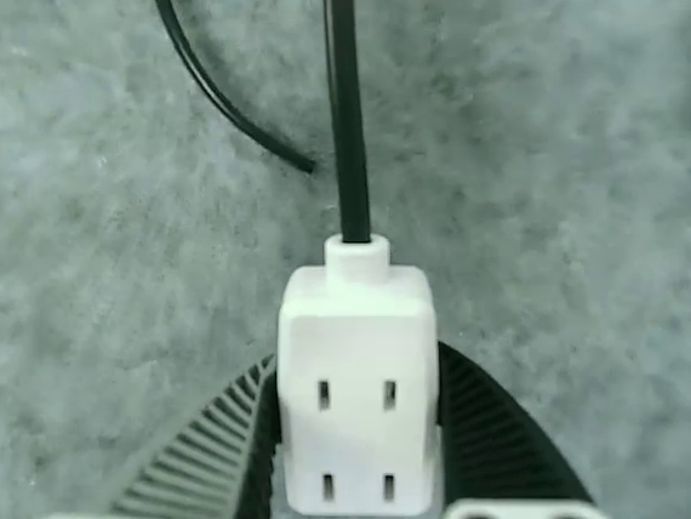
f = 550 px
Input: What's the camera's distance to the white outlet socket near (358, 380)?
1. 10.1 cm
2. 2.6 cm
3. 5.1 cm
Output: 1
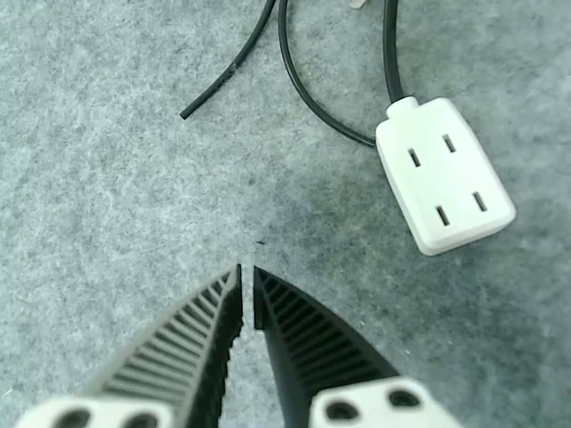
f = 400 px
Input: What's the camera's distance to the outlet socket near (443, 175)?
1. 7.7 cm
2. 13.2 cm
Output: 2
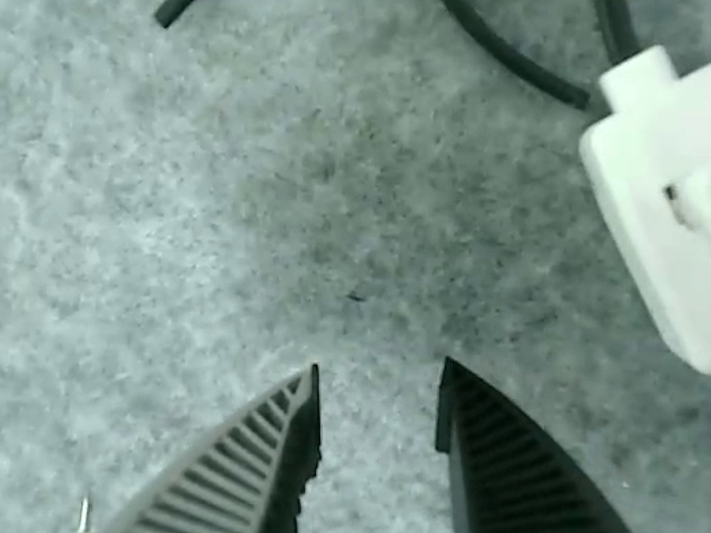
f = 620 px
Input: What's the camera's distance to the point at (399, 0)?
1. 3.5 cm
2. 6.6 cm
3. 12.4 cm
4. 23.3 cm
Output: 3
